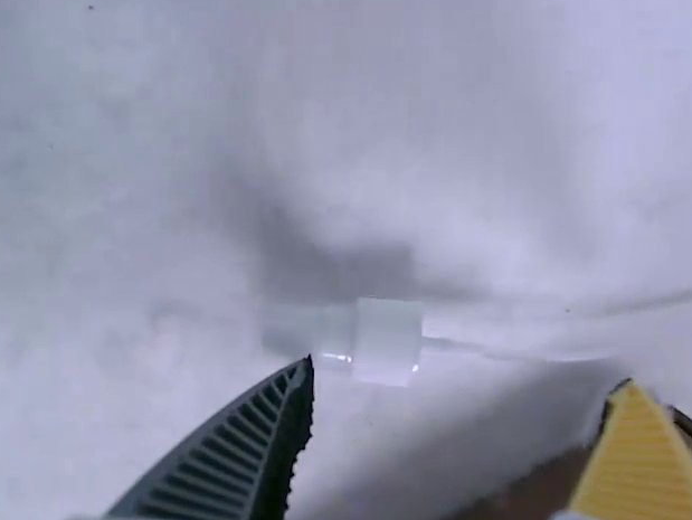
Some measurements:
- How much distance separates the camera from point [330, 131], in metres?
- Estimated at 0.129 metres.
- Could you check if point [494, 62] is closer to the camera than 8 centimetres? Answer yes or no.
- no
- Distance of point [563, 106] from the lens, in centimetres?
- It's about 13.2 centimetres away.
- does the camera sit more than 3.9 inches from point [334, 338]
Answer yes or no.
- yes
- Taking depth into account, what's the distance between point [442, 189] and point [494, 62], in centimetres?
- Around 3.4 centimetres.
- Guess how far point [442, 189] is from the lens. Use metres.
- Roughly 0.137 metres.
